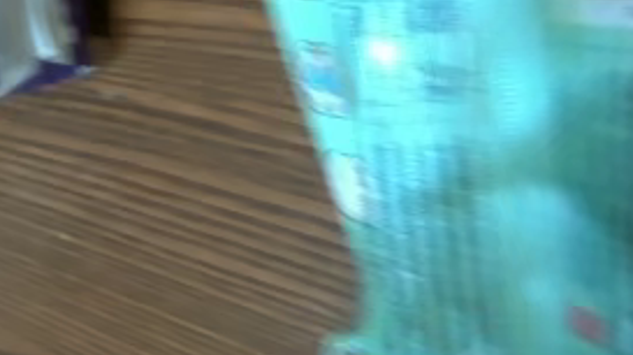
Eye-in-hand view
Prompt: Estimate how far from the lens the surface at [31, 126] is. Use m. Tell me briefly.
Response: Roughly 0.200 m from the viewpoint.

Prompt: Guess how far the surface at [559, 319] is from the lens. Use m. Tell me briefly.
Response: Roughly 0.116 m from the viewpoint.

Prompt: Give me the depth of the surface at [42, 29]. Use m. Answer in a sentence.
Response: It's roughly 0.148 m from the lens.

Prompt: Estimate the distance between the camera and the surface at [149, 261]. Use m. Answer in a sentence.
Response: The depth is 0.196 m.

Prompt: Range to the surface at [318, 344]? Use m. Answer in a sentence.
Response: I'd estimate 0.179 m.

Prompt: What's the depth of the surface at [19, 240] in this frame? Use m. Tell me briefly.
Response: 0.223 m or so.

